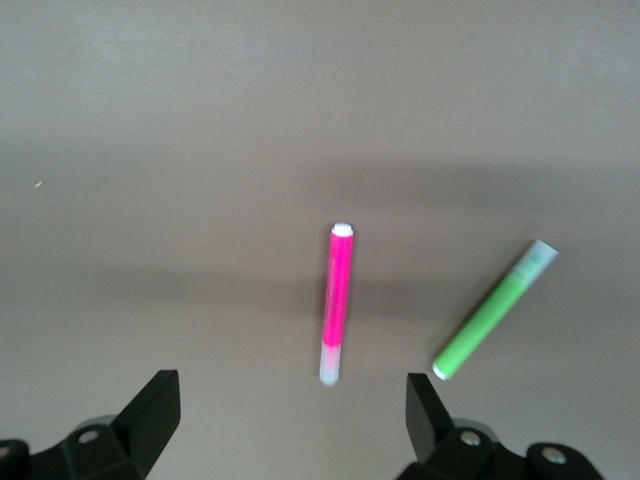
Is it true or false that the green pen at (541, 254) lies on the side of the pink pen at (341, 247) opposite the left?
true
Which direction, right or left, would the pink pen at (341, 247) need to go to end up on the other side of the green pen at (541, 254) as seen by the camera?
right
